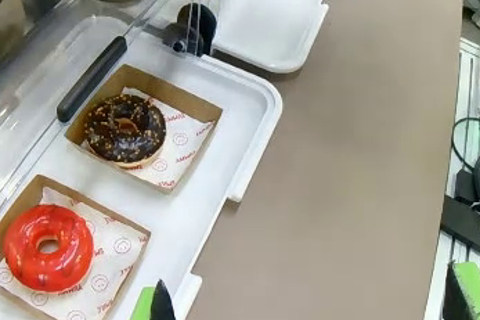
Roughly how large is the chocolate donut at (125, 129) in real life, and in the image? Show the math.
Physical size ≈ 9.3 cm
Edge pixels: (90, 111), (161, 147)
Apparent size = √((161 − 90)² + (147 − 111)²) = 80 px
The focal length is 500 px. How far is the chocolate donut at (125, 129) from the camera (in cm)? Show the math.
Depth = focal length × physical size / apparent size = 500 × 9.3 / 80 = 58.1 cm
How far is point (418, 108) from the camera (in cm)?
72.1
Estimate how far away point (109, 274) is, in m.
0.476
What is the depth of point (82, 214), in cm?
50.3
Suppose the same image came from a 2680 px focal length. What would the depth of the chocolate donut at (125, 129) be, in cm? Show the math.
Depth = focal length × physical size / apparent size = 2680 × 9.3 / 80 = 311.6 cm
